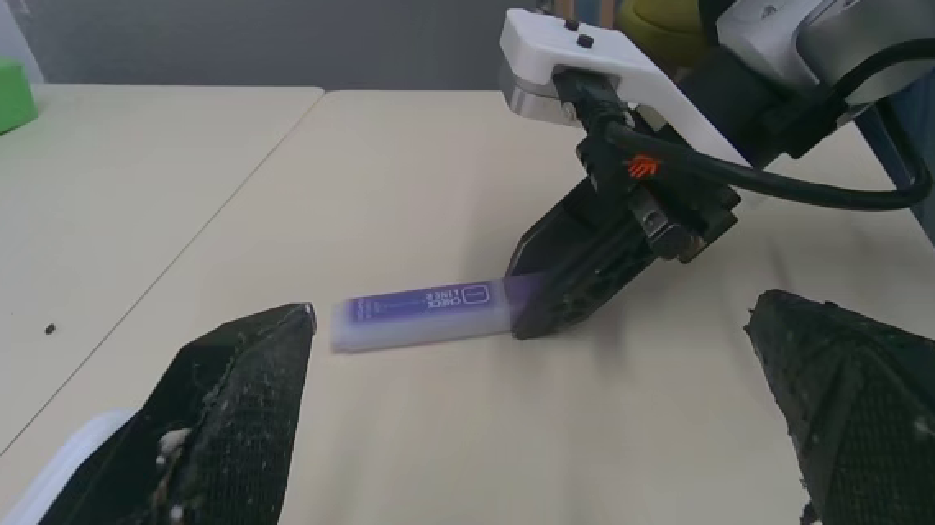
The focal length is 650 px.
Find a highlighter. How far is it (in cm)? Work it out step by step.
Position in the image: (420, 317)
Endpoints: (332, 329), (527, 302)
Span in the image = sqrt((527 - 332)^2 + (329 - 302)^2) = 197 px
Actual span: about 8.8 cm
Depth = focal length * actual span / span in the image = 650 * 8.8 / 197 = 29.0 cm
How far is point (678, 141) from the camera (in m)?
0.219
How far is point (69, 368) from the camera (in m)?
0.295
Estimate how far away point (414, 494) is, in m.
0.225
